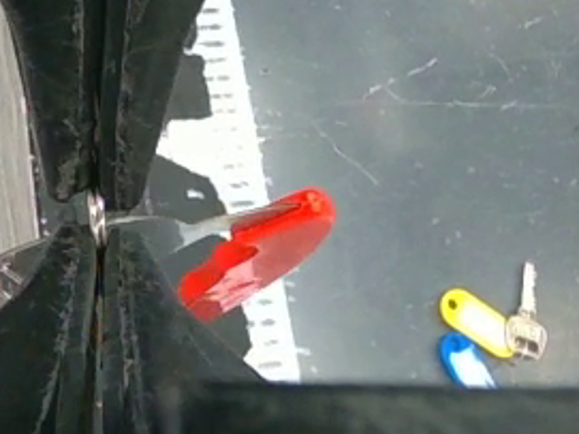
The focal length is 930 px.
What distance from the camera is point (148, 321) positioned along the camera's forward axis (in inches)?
3.90

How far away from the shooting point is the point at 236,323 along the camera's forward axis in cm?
50.0

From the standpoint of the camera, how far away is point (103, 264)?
0.399ft

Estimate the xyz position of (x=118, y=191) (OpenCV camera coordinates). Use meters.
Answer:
(-0.025, -0.004, 0.133)

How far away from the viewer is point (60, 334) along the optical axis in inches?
3.71

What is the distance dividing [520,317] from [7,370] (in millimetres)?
490

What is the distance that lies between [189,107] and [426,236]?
0.152 metres

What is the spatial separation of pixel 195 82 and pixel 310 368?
170 mm

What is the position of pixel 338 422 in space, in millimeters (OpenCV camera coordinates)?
(2, 7, 36)

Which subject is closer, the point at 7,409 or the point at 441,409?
the point at 441,409

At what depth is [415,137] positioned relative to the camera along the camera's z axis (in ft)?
1.849

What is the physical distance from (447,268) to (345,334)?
7.4 centimetres

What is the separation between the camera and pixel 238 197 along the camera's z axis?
0.519 m

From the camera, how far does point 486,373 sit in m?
0.534

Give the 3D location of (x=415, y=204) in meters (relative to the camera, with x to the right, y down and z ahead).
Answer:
(0.069, -0.009, 0.552)

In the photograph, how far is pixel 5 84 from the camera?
0.495 meters

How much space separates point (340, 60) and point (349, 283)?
134 millimetres

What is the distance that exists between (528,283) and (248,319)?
16.5cm

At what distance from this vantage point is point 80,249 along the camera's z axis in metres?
0.126
